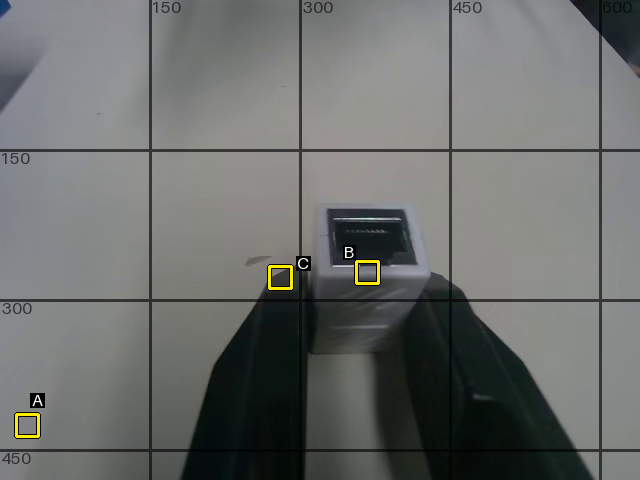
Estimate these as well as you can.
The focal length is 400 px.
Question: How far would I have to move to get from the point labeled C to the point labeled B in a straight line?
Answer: 2.2 cm.

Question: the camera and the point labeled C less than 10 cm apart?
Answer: Yes.

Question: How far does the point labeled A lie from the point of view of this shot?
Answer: 8.0 cm.

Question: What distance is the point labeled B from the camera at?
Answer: 7.2 cm.

